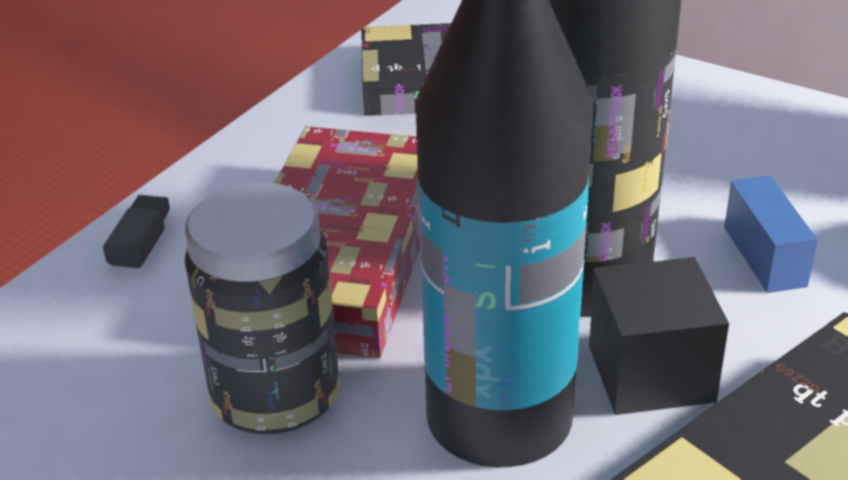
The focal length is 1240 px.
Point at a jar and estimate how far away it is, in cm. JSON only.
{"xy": [263, 307], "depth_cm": 57.8}
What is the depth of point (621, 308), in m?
0.623
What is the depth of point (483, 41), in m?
0.492
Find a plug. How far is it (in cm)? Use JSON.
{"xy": [137, 232], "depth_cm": 74.9}
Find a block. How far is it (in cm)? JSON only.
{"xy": [657, 335], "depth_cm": 61.0}
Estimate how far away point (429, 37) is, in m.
0.922
